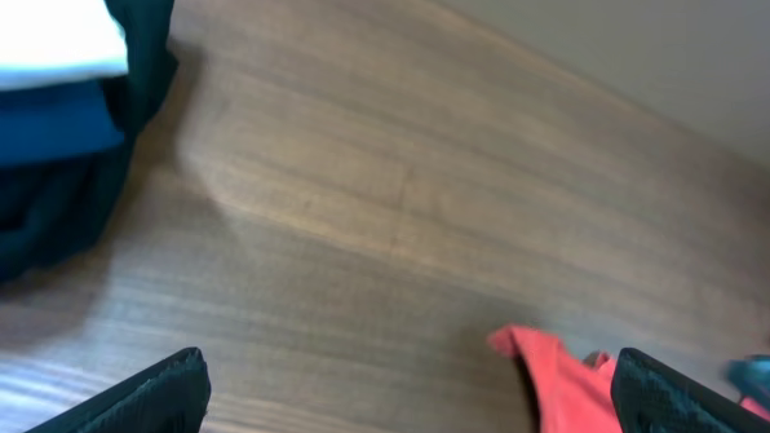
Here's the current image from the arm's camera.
> Sideways move to line up with the red garment at (x=578, y=418), please. I need it in cm.
right 13.0
> If the hand keeps moving straight where it points, how far until the fingertips are level with the red garment at (x=578, y=418) (cm)?
15.7
> Up or down, in the image from the gripper's camera, to point the fingers at the red garment at (x=578, y=418)?
down
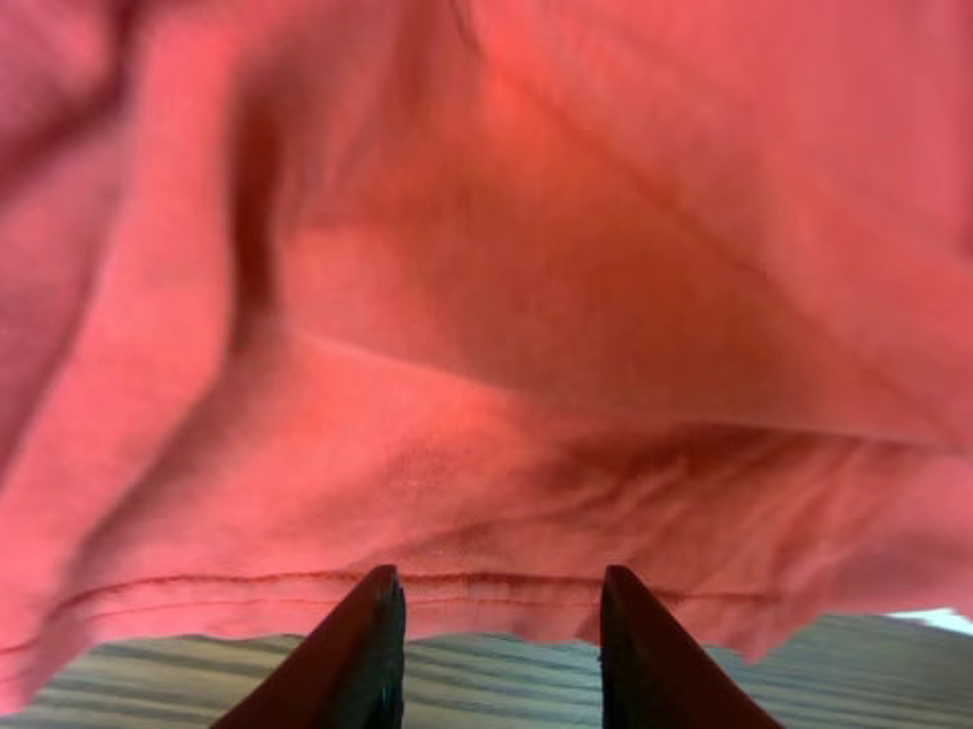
> Sideways move to line up with the red cloth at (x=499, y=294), please. I need it in cm.
left 0.1
> If the hand keeps moving straight where it points, how far until the fingertips are level with the red cloth (cm)?
5.7
> Up or down, in the image from the gripper's camera, to point the fingers at the red cloth?
up
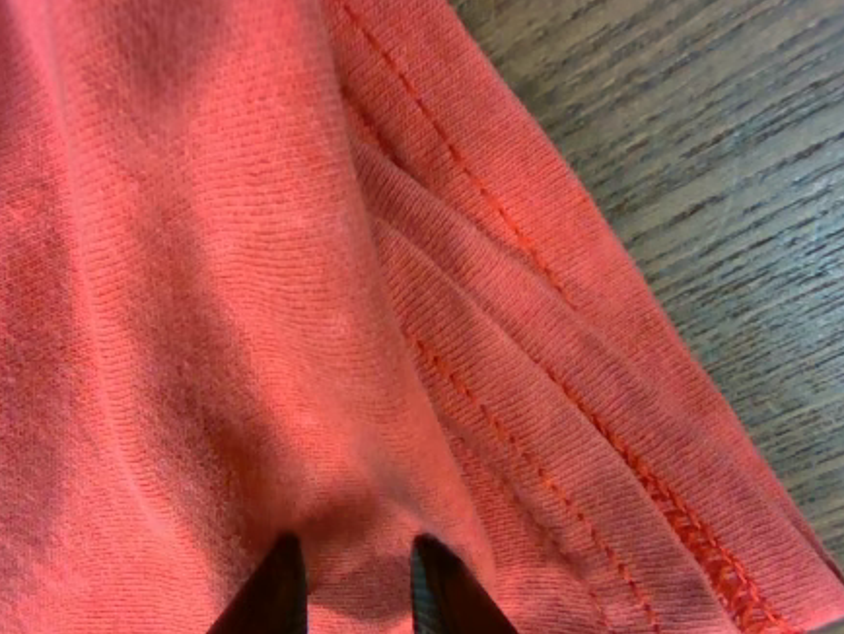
> Sideways move to line up with the red cloth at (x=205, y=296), please. I need it in cm.
left 2.1
> Up or down, in the image from the gripper's camera, to point the fingers at the red cloth?
up
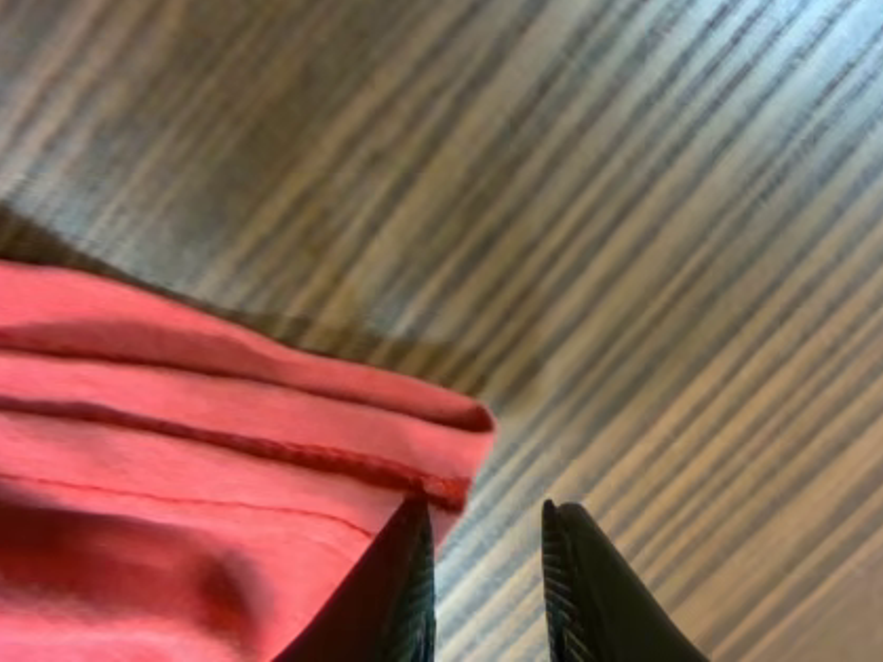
> Sideways move to line up with the red cloth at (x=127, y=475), please. I need it in cm.
left 4.8
> Up or down, in the image from the gripper's camera, to point the fingers at the red cloth?
up
